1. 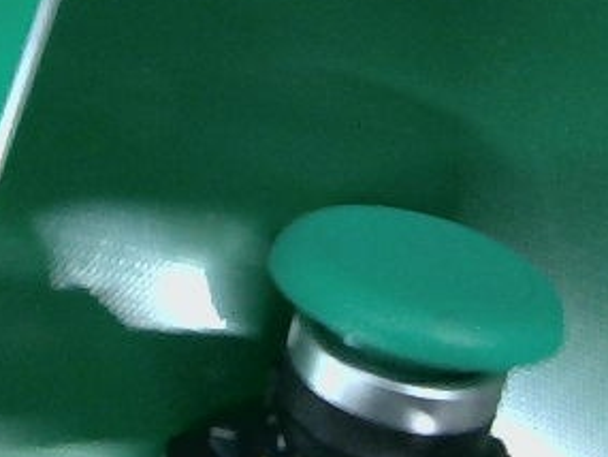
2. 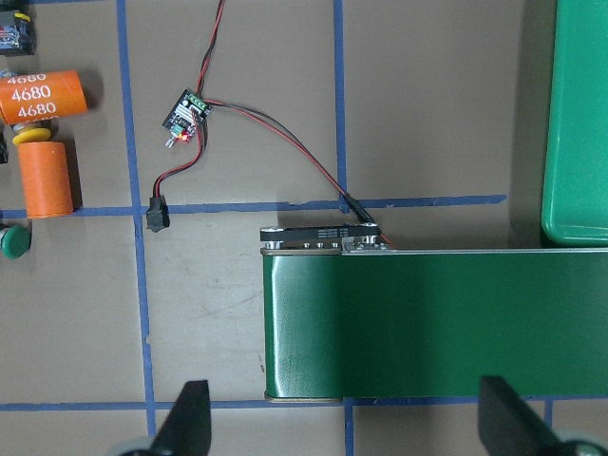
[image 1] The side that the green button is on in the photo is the right.
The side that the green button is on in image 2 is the left.
